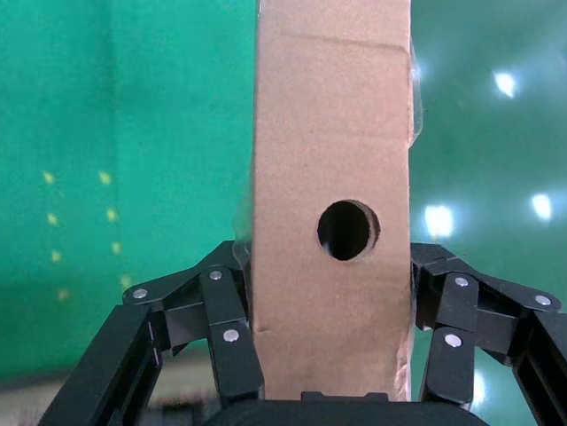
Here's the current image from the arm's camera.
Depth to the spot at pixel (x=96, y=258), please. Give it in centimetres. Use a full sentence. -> The distance between the lens and the spot at pixel (x=96, y=258) is 53.8 centimetres.
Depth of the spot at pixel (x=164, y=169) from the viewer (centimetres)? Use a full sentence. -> From where the picture was taken, the spot at pixel (x=164, y=169) is about 59.5 centimetres away.
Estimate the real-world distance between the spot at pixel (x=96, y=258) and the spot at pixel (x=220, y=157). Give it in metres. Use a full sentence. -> Between the spot at pixel (x=96, y=258) and the spot at pixel (x=220, y=157), the distance is 0.233 metres.
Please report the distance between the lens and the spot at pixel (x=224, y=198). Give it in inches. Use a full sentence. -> The z-distance from the camera to the spot at pixel (x=224, y=198) is 24.0 inches.
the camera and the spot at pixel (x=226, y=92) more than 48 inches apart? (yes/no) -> No.
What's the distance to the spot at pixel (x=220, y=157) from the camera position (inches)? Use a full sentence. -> In camera coordinates, the spot at pixel (x=220, y=157) has a depth of 24.6 inches.
